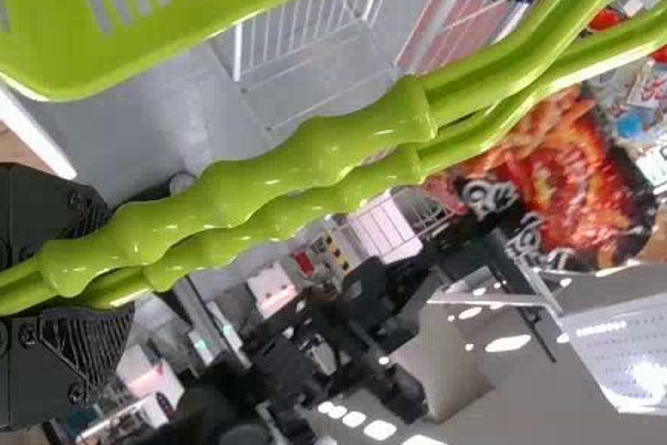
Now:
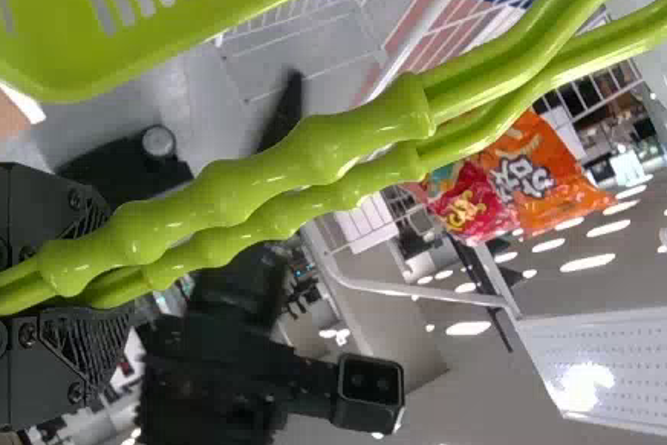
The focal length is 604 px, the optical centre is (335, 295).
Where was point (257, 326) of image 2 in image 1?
moved
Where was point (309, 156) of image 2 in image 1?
moved
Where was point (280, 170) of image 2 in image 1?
moved
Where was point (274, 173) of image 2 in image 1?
moved
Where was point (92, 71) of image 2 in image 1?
moved
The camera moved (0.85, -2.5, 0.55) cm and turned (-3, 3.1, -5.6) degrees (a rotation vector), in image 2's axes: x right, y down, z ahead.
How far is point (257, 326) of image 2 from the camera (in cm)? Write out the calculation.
Same point in image 1: it moved, so can't triangulate
Depth by eye ≈ 35.4 cm
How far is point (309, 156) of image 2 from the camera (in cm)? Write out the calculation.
Same point in image 1: it moved, so can't triangulate
Depth by eye ≈ 12.6 cm
